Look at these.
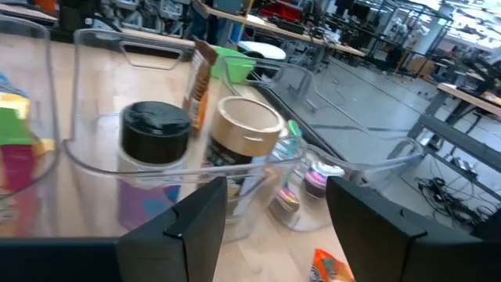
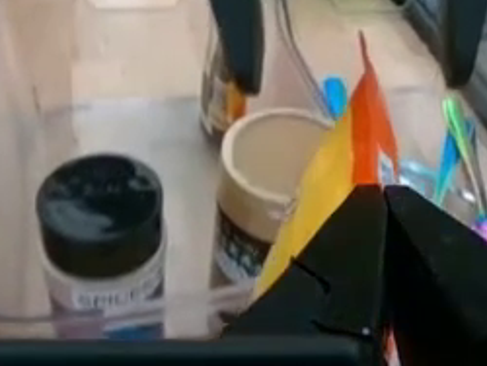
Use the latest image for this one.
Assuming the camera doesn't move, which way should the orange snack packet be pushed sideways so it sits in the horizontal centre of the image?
left
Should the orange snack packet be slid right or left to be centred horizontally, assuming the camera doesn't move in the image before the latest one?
left
